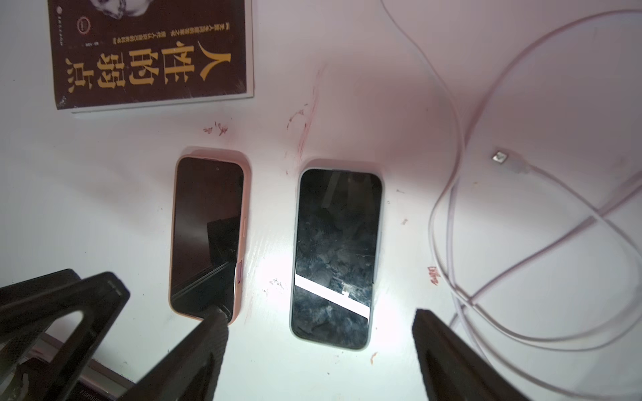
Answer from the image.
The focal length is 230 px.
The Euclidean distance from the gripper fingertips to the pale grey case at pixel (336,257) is 10.9 cm.
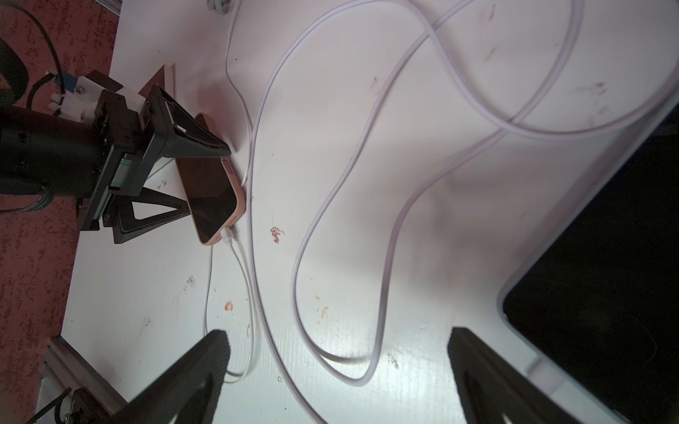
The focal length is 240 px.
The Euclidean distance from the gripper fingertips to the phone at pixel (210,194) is 23.9 cm.
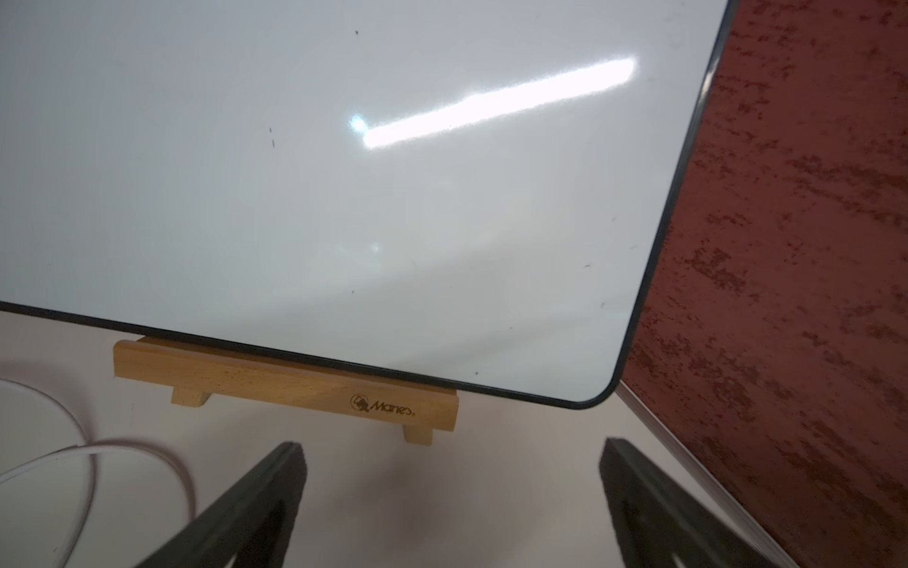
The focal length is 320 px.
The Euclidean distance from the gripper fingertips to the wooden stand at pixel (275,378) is 12.7 cm.
